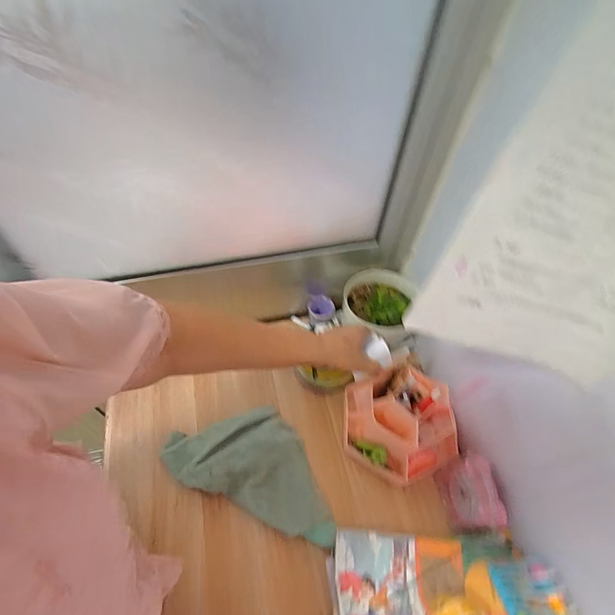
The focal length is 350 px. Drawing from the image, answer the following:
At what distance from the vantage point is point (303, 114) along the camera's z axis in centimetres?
65.6

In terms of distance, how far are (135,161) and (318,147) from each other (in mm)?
411

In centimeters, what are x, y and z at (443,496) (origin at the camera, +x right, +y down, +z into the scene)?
(21.0, 29.8, 53.8)

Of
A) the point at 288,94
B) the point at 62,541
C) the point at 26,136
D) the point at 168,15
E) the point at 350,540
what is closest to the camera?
the point at 62,541

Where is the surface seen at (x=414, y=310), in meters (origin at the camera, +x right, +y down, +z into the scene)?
(0.099, 0.005, 0.340)

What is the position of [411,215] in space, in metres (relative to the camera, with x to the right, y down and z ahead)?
(0.175, -0.151, 0.636)

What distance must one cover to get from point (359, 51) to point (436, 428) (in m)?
0.55

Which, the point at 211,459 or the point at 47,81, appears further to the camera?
the point at 211,459

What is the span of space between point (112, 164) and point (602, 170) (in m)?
0.49

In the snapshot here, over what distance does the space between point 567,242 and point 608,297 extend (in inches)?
2.60

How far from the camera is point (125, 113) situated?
0.40 m

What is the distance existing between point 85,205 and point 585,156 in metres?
0.53

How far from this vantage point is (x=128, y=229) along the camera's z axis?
1.667 feet

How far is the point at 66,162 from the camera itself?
42.5cm

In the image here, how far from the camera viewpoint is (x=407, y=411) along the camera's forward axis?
509mm

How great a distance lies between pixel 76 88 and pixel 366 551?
653mm

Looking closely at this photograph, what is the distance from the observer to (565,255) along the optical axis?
0.32 metres

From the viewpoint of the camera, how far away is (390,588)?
1.454 feet

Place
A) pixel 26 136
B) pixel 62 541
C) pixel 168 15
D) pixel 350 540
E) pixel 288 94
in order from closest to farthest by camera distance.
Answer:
pixel 62 541 < pixel 168 15 < pixel 26 136 < pixel 350 540 < pixel 288 94

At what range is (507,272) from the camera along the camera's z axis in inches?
12.76

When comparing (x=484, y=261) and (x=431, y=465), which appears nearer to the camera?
(x=484, y=261)

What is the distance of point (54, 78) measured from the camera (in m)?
0.36

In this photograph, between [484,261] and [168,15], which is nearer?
[484,261]
